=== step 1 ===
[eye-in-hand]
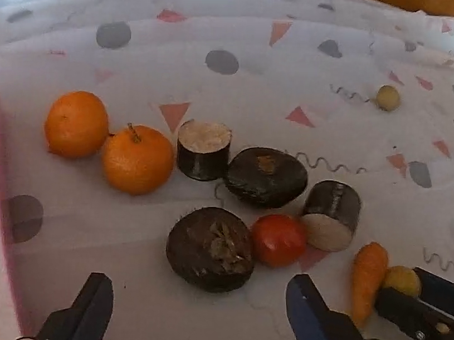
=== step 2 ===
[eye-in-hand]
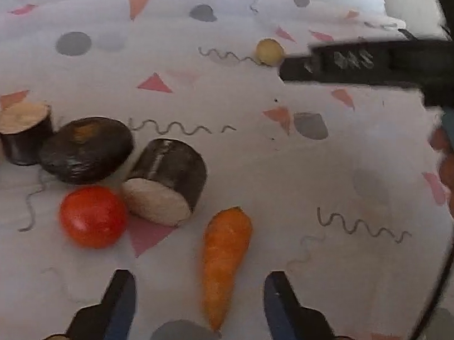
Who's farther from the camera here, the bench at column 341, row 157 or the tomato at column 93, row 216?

The bench.

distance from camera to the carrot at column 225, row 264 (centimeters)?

14.5 cm.

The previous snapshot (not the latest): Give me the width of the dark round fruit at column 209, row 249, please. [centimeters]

4.3 cm.

